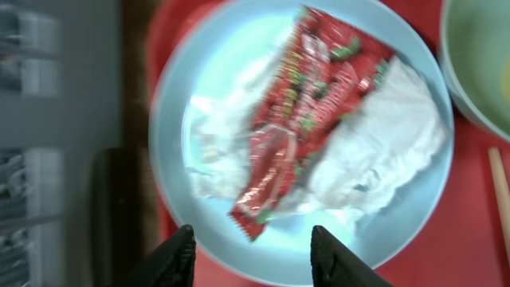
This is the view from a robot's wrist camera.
<question>In normalised coordinates running from -1 at the left edge to +1 at the right edge, is the red serving tray located at (454, 256)'s horizontal coordinate positive or negative?</question>
<answer>positive</answer>
<question>As a diptych made by cutting this image in two, which panel shows the thin wooden chopstick located at (495, 156), right or left?</question>
<answer>right</answer>
